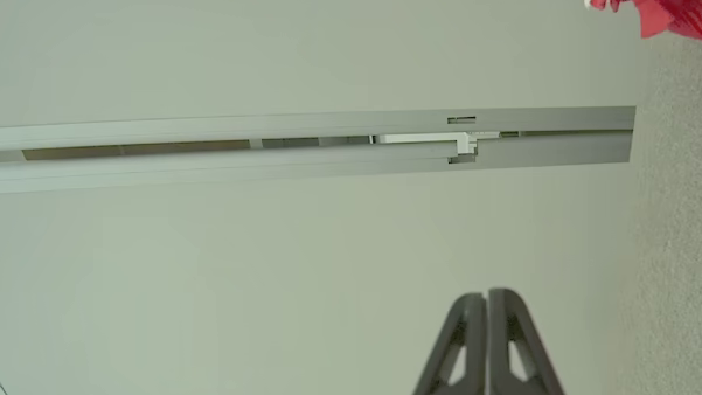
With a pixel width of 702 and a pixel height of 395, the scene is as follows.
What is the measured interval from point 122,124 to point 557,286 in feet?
2.031

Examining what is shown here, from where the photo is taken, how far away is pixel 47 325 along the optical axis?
97.5cm

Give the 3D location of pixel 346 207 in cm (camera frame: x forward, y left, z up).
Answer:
(80.5, 0.2, -1.4)

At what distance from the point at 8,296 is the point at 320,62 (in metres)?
0.609

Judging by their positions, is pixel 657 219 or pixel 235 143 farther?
pixel 235 143

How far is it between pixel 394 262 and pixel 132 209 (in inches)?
14.11

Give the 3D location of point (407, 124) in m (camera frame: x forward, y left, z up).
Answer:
(0.742, -0.074, 0.091)

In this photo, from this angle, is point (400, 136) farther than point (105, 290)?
No

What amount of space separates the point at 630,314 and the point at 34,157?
74.7cm

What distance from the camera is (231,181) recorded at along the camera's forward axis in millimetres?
811

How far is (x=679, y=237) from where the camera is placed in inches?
11.42

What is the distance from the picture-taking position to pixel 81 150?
0.809 m

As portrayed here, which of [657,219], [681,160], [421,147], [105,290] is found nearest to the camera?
[681,160]

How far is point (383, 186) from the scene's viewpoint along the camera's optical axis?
2.569 ft

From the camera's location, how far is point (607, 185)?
73.0 centimetres

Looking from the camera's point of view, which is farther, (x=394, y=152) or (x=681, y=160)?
(x=394, y=152)

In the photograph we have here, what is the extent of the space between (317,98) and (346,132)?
0.175 feet

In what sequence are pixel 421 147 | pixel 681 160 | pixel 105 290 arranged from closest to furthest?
pixel 681 160 < pixel 421 147 < pixel 105 290

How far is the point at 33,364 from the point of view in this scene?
3.346ft

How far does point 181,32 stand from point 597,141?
515mm

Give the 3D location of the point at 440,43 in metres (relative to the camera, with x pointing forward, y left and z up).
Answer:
(0.691, -0.108, 0.179)

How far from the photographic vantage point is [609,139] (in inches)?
27.83

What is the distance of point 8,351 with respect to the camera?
1.013 meters
